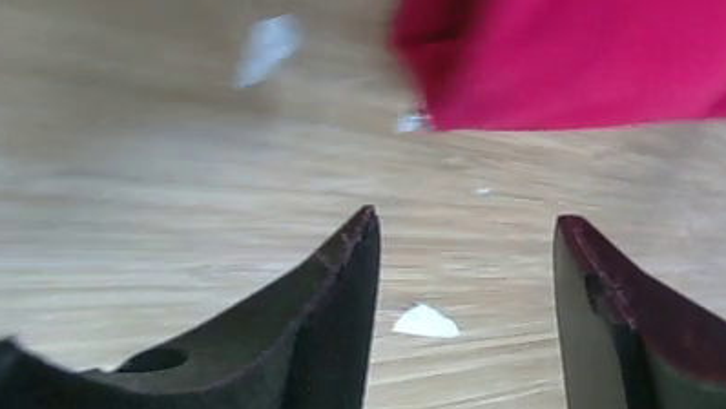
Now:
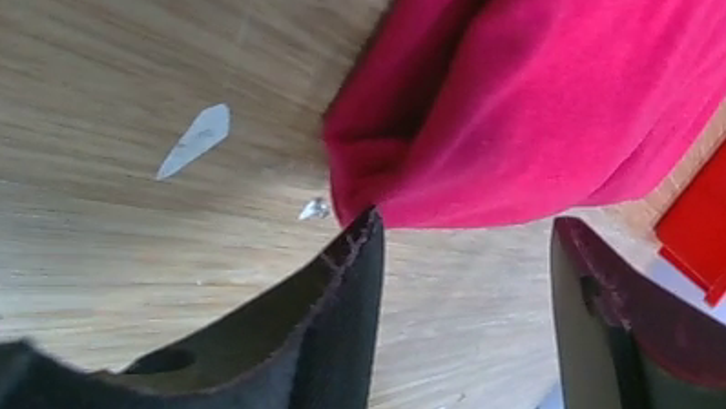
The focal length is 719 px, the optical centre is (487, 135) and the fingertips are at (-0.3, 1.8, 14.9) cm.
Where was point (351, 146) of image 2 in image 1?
[416, 51]
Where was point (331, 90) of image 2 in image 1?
out of view
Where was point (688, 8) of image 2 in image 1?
out of view
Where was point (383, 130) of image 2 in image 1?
[441, 32]
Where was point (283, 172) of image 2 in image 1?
[365, 84]
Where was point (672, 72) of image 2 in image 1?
out of view
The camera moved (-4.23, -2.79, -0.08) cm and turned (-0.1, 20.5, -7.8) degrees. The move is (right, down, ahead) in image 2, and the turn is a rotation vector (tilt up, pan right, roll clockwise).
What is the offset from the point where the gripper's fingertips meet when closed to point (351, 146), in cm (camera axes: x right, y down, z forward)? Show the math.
Same point in image 1: (416, 51)
Lens distortion: small
Without the rotation = (416, 51) rotated by (0.1, -20.5, 7.8) degrees = (149, 12)
Disparity in x = 149 - 351 = -202 px
Pixels from centre = 149 - 487 = -338 px
Depth = (focal length * move right - pixels from centre * move ahead) / disparity = (719 * (-4.23) - (-338) * (-0.08)) / (-202) = (-3041.37 - 27.04) / (-202) = -3068.41 / (-202) = 15.2 cm
Right of the camera = (x - centre x) * depth / focal length = (351 - 487) * 15.2 / 719 = -2.9 cm
Down from the camera = (y - centre y) * depth / focal length = (146 - 135) * 15.2 / 719 = 0.2 cm
Offset = (right, down, depth) - fingertips = (-2.9, 0.2, 15.2) - (-0.3, 1.8, 14.9) = (-2.6, -1.6, 0.3) cm
Between the fingers? maybe
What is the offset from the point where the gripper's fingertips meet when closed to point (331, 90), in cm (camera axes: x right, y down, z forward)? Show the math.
Same point in image 1: out of view, so can't triangulate
Depth by eye ≈ 14.5 cm
Right of the camera = (x - centre x) * depth / focal length = (331 - 487) * 14.5 / 719 = -3.1 cm
Down from the camera = (y - centre y) * depth / focal length = (90 - 135) * 14.5 / 719 = -0.9 cm
Offset = (right, down, depth) - fingertips = (-3.1, -0.9, 14.5) - (-0.3, 1.8, 14.9) = (-2.8, -2.7, -0.4) cm
Between the fingers? no
